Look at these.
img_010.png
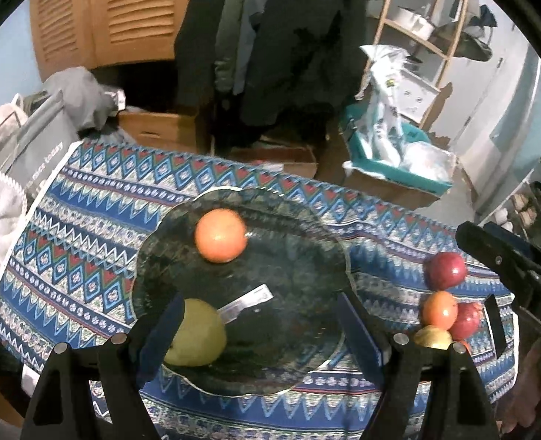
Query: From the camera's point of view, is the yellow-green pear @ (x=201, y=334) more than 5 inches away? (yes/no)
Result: yes
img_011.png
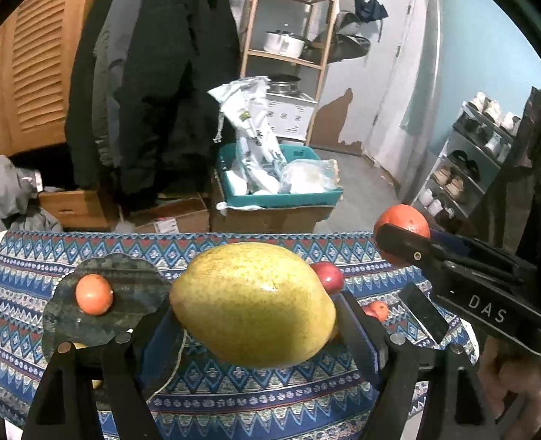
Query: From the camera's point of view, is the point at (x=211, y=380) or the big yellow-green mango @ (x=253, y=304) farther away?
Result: the point at (x=211, y=380)
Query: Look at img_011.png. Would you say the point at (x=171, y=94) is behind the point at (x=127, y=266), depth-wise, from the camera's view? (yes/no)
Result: yes
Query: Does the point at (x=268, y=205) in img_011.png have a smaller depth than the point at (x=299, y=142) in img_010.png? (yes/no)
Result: yes
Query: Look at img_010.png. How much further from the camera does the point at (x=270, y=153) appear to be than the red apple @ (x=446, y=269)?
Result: 18.1 inches
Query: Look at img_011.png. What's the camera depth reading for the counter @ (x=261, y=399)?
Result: 8.8 inches
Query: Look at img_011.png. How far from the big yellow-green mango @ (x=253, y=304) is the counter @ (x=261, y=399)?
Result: 9.6 inches
